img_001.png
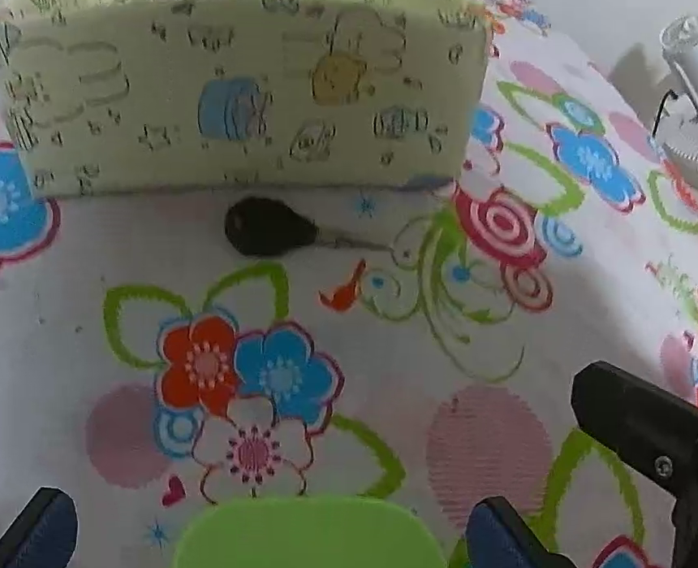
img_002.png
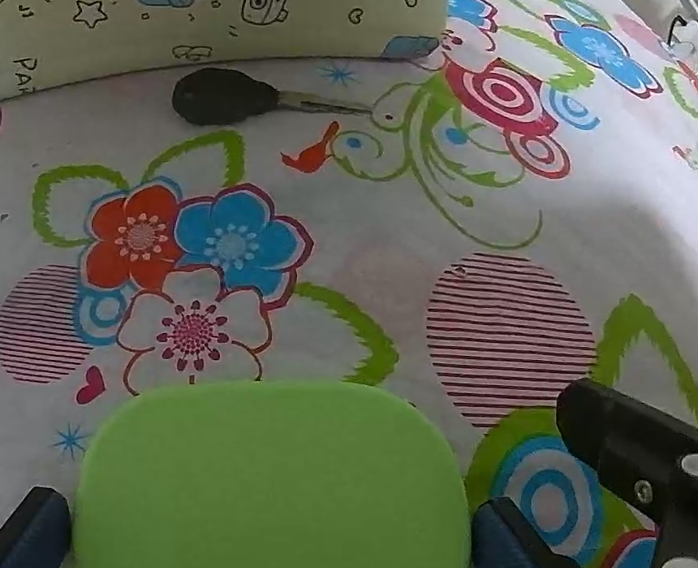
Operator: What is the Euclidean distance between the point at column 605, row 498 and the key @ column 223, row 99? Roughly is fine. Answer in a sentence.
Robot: The key @ column 223, row 99 lies at a distance from the point at column 605, row 498 of about 181 mm.
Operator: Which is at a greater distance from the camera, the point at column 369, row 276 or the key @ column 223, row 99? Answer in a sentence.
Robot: Of the point at column 369, row 276 and the key @ column 223, row 99, the more distant from the viewpoint is the key @ column 223, row 99.
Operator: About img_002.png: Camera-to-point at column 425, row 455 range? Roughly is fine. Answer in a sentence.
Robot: The z-distance from the camera to the point at column 425, row 455 is 108 mm.
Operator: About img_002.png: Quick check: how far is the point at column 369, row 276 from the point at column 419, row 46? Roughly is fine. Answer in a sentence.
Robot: From the point at column 369, row 276 to the point at column 419, row 46 it is 118 mm.
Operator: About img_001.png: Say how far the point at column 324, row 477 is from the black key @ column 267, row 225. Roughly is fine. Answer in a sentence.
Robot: The segment joining the point at column 324, row 477 and the black key @ column 267, row 225 has a length of 108 mm.
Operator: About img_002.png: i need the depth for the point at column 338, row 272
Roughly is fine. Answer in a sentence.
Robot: The point at column 338, row 272 lies at roughly 143 mm from the camera.
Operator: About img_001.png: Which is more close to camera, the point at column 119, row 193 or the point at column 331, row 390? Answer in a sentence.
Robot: Of the point at column 119, row 193 and the point at column 331, row 390, the one in front from the camera's view is the point at column 331, row 390.
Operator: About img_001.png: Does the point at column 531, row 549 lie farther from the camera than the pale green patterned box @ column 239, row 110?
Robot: No.
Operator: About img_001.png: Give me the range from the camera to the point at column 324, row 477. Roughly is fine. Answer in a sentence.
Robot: Seen from the camera, the point at column 324, row 477 lies at a depth of 162 mm.
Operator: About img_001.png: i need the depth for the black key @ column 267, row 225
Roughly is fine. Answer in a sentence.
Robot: The camera depth at the black key @ column 267, row 225 is 213 mm.
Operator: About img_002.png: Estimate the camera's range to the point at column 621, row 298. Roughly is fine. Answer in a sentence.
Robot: The point at column 621, row 298 sits 157 mm from the camera.
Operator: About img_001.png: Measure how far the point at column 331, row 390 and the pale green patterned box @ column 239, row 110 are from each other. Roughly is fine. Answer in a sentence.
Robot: The straight-line distance between the point at column 331, row 390 and the pale green patterned box @ column 239, row 110 is 114 mm.
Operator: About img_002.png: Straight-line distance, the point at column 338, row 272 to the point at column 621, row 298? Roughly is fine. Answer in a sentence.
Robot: The segment joining the point at column 338, row 272 and the point at column 621, row 298 has a length of 100 mm.
